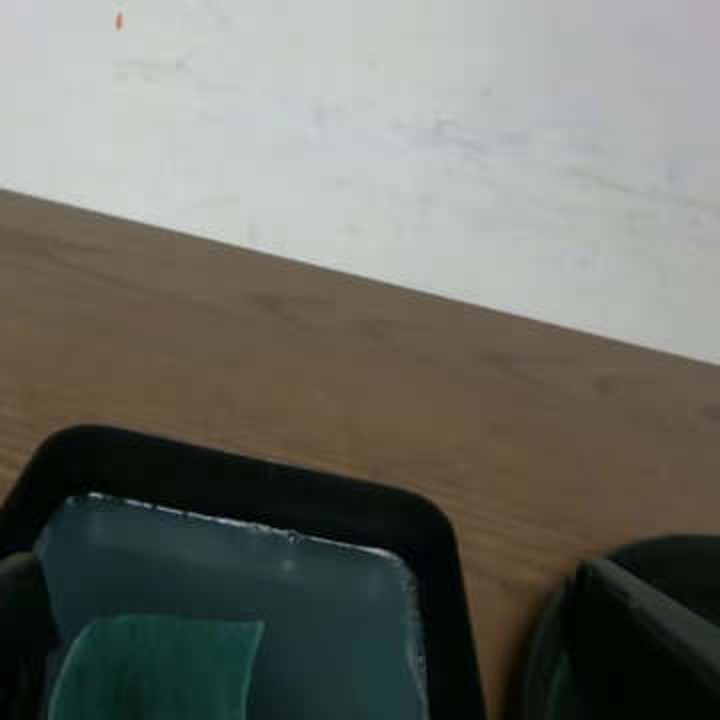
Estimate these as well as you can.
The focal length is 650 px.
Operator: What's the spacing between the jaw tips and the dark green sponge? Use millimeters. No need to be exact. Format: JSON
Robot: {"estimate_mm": 153}
